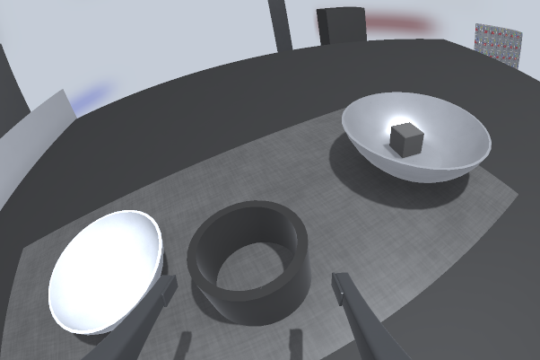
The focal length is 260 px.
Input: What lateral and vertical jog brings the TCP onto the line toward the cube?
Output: 169 millimetres to the right and 66 millimetres up
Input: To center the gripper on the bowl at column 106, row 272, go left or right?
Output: left
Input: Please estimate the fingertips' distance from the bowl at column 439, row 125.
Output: 335 millimetres
